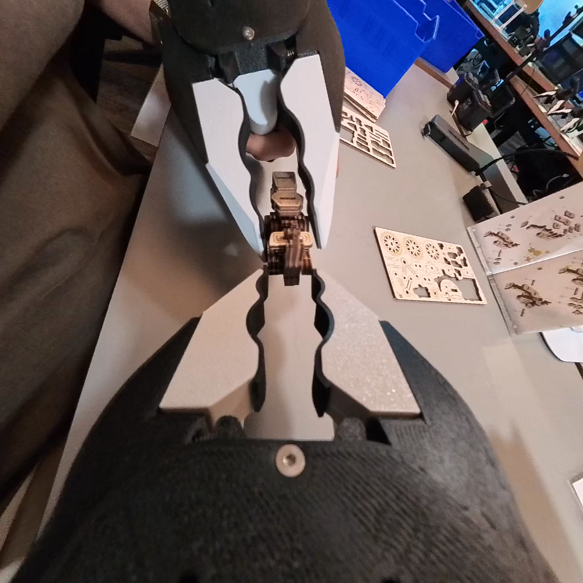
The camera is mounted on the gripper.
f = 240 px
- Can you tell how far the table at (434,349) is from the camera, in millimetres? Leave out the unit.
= 249
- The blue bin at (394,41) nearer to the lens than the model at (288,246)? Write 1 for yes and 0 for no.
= 0
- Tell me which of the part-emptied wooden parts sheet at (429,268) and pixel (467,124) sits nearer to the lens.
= part-emptied wooden parts sheet at (429,268)
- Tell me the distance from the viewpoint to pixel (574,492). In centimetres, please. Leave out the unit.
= 25.0
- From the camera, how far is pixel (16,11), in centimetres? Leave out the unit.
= 10.5
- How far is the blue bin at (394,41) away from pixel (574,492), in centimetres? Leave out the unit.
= 62.7
